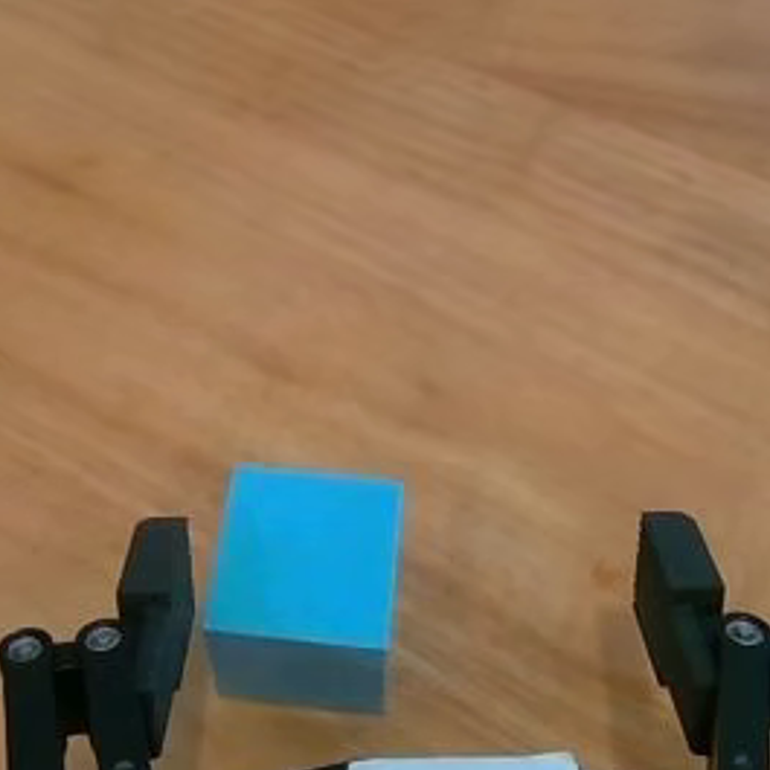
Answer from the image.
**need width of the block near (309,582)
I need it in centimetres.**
About 3.1 cm

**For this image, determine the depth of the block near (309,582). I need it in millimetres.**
About 183 mm

